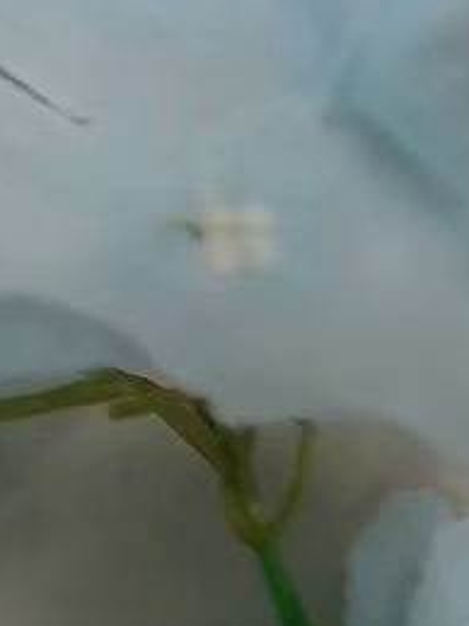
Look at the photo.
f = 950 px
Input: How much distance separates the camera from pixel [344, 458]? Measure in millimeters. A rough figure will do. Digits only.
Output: 191
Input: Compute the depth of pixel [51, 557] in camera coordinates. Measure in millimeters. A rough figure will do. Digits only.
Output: 178
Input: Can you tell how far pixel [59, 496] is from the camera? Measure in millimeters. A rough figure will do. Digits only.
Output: 179
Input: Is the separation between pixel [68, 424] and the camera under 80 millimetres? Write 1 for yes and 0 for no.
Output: 0
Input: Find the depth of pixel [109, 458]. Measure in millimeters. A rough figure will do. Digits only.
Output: 181
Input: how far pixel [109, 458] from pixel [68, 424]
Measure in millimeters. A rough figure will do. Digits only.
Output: 10
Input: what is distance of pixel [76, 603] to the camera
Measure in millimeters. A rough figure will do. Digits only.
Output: 179
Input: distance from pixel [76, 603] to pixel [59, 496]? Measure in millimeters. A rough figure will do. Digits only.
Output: 20
